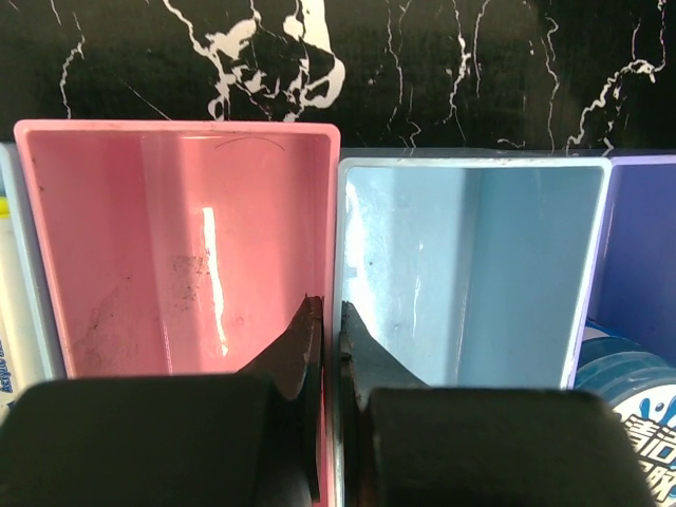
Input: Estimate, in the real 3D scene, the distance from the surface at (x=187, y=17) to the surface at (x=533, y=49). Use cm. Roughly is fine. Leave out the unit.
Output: 14
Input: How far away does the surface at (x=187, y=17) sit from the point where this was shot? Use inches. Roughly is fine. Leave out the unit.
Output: 6
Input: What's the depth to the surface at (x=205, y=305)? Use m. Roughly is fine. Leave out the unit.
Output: 0.18
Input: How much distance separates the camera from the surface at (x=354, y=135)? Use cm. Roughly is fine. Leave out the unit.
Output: 17
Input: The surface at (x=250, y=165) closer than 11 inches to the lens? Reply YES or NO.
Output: YES
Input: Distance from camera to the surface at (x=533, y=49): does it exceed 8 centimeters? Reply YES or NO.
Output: YES
